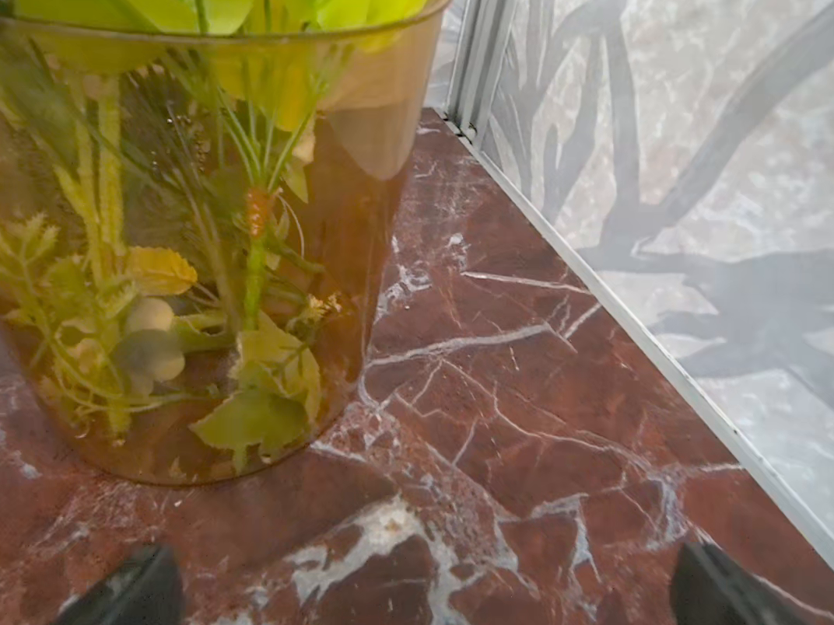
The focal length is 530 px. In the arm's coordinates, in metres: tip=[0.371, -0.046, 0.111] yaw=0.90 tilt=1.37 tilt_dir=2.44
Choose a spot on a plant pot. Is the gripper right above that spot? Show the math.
Plant pot: pixel (147, 198)
Going straight down, the gripper lands: below the image
Gap right in the image ~ -0.070 m
Gap up in the image ~ 0.063 m
Image right, in the arm's axes = (cos(yaw), sin(yaw)) = (cos(0.90), sin(0.90)) = (0.622, 0.783)
Image up, in the arm's axes = (-sin(yaw), cos(yaw)) = (-0.783, 0.622)
Move = gap right * image right + gap up * image up = -0.070 * (0.622, 0.783) + 0.063 * (-0.783, 0.622) = (-0.093, -0.016) m
Goal = tip + move = (0.371, -0.046) + (-0.093, -0.016) = (0.278, -0.062) m
Distance to move = sqrt((-0.093)**2 + (-0.016)**2) = 0.094 m
Lined up (within 0.02 m)? 0.094 >= 0.02, so no
